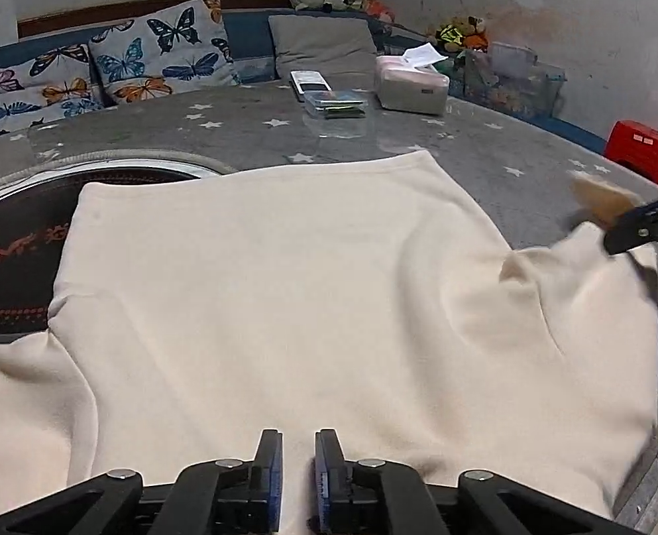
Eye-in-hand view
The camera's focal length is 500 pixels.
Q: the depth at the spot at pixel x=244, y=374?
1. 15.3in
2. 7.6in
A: 2. 7.6in
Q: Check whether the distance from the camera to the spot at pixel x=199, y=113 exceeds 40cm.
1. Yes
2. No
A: 1. Yes
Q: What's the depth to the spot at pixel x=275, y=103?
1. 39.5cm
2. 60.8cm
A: 2. 60.8cm
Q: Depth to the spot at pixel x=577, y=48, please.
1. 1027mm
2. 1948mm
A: 2. 1948mm
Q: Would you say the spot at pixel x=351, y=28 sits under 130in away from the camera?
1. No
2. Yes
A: 2. Yes
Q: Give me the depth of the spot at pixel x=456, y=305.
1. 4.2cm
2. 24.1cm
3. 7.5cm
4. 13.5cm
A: 2. 24.1cm
